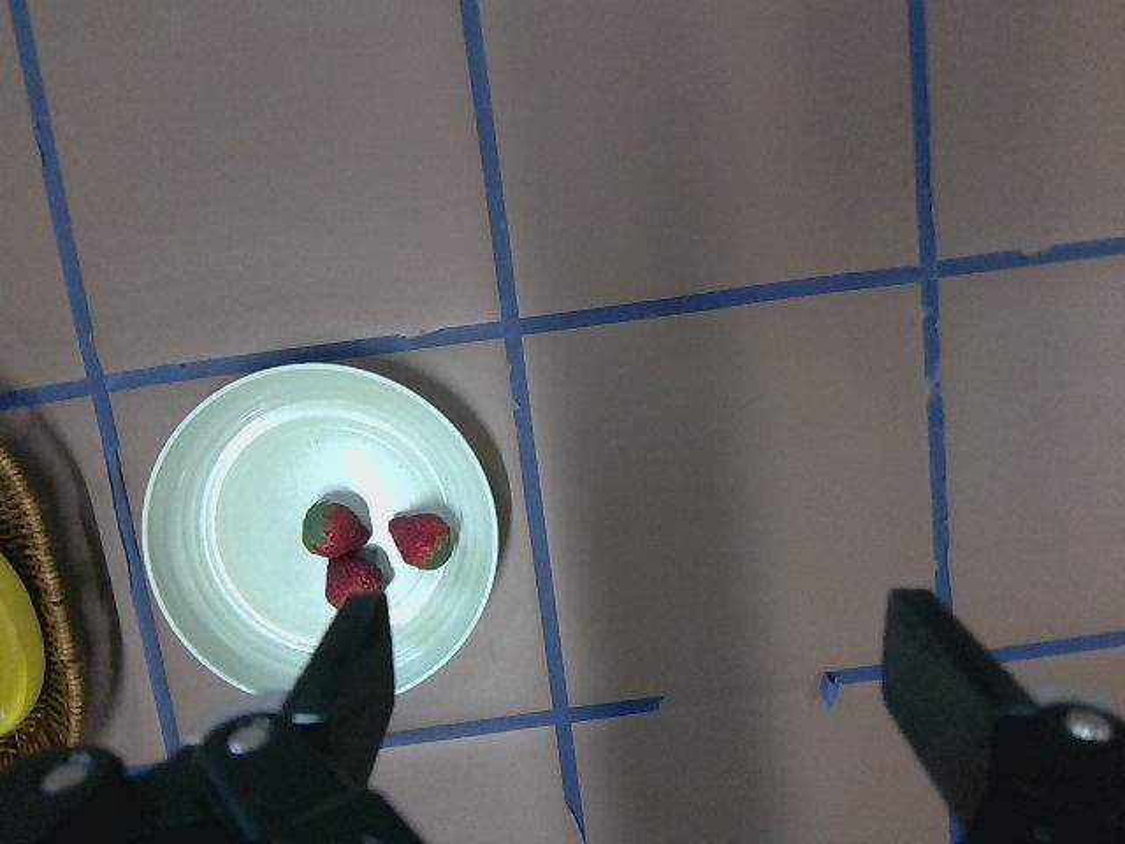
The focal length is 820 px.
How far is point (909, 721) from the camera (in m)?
0.136
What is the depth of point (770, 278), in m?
0.466
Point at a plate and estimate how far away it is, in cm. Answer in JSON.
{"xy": [294, 435], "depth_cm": 46.5}
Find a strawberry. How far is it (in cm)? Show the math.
Pixel: (424, 537)
Opposite edges: (396, 541), (452, 541)
Size in pixels = 452 - 396 = 56 px
Actual size ≈ 3.1 cm
Depth = focal length × actual size / size in pixels = 820 × 3.1 / 56 = 45.4 cm
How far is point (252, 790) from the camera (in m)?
0.092
